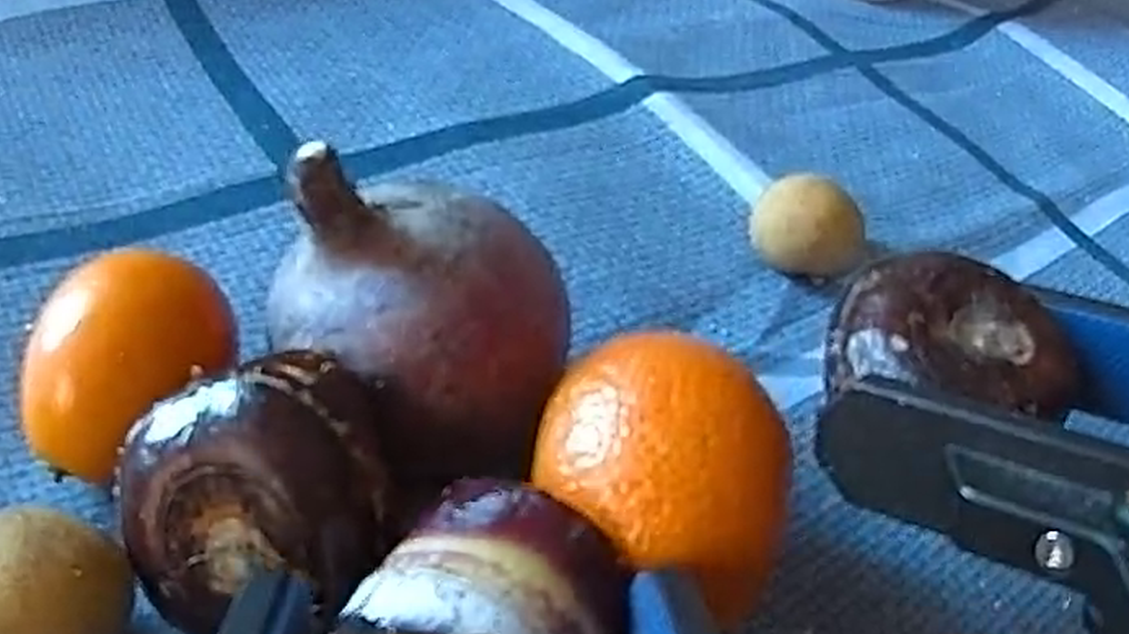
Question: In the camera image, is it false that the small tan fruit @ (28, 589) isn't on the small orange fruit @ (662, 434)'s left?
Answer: yes

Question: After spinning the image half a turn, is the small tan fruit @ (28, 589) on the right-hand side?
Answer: yes

